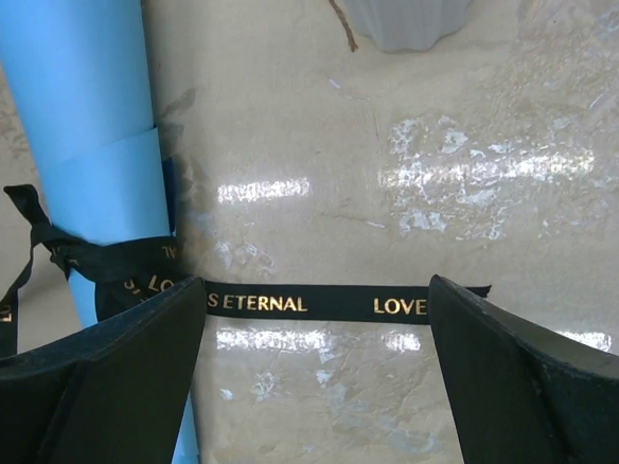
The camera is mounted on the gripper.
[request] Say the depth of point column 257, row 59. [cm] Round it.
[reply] It's 30 centimetres away.
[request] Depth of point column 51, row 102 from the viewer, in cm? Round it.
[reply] Looks like 25 centimetres.
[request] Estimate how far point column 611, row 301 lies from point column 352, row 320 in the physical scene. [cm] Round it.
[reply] The distance is about 16 centimetres.
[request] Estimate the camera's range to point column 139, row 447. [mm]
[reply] The depth is 96 millimetres.
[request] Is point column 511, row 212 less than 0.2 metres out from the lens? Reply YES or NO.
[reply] NO.
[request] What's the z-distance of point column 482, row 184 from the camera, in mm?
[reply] Somewhere near 256 millimetres.
